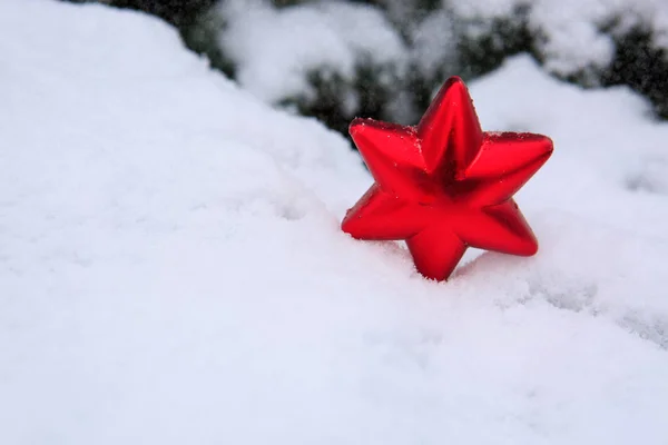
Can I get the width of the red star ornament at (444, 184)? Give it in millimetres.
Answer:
Approximately 77 mm.
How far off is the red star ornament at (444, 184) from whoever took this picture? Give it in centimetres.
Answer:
Somewhere near 35.2 cm.
